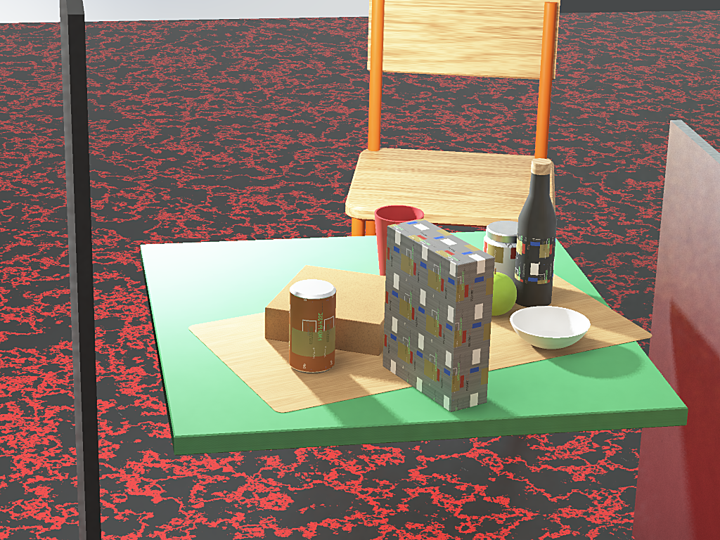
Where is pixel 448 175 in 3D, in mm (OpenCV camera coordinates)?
(194, -208, 3967)

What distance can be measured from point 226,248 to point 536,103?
3264 millimetres

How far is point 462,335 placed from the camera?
243.8cm

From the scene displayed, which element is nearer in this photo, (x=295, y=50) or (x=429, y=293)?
(x=429, y=293)

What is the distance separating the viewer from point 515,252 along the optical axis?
285.3 centimetres

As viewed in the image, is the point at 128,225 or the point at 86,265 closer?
the point at 86,265

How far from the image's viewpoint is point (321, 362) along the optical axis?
8.436 ft

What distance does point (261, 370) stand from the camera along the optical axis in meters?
2.59

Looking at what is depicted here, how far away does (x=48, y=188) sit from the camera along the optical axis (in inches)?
205.15

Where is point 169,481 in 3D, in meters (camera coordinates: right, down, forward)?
(-0.379, 0.421, 3.591)

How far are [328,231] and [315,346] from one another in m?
2.38

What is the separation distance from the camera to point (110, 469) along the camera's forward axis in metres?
3.63

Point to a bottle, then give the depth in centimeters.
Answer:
(536, 240), 278.5 centimeters

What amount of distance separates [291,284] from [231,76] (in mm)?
3683

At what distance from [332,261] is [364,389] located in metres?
0.49

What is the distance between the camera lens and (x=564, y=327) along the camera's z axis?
2.73 meters

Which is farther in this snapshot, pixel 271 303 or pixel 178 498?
pixel 178 498

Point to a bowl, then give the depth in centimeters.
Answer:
(549, 326), 273.8 centimeters

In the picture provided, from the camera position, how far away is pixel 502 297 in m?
2.76
